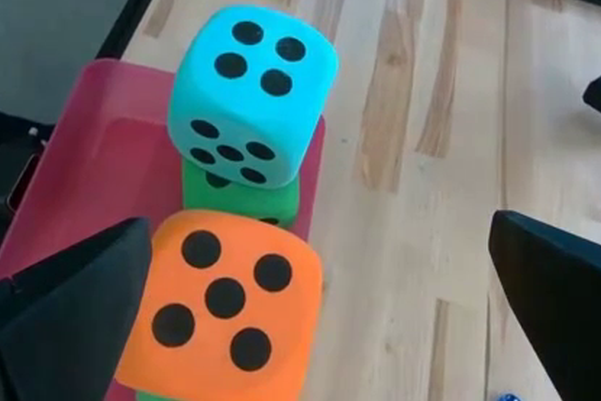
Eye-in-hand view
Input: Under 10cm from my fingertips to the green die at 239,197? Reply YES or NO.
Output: NO
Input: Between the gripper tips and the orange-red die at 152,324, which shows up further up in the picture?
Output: The gripper tips
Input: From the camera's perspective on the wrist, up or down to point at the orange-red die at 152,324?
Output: Down
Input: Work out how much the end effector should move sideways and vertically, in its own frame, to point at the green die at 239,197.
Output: Left 4.1cm / down 7.3cm
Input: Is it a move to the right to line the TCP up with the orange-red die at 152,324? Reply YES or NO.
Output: NO
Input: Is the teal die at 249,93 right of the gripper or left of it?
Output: Left
